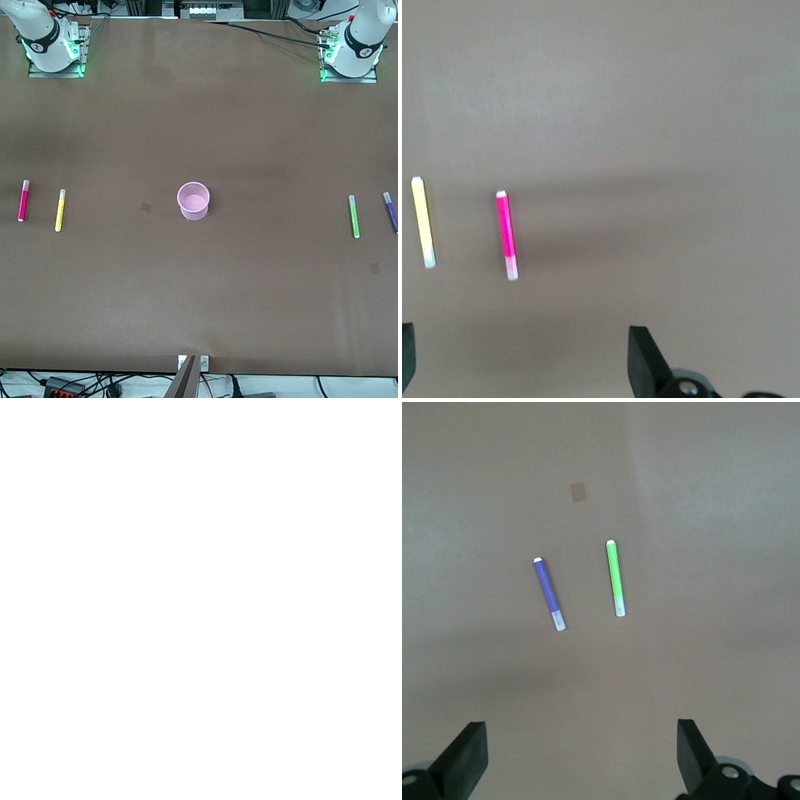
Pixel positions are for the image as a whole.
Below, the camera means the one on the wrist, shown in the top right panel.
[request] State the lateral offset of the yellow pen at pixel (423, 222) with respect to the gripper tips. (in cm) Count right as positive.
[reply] -16.8
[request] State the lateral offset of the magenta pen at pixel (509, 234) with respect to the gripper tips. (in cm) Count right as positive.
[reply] -4.3
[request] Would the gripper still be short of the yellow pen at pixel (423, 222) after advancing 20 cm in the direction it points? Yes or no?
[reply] yes
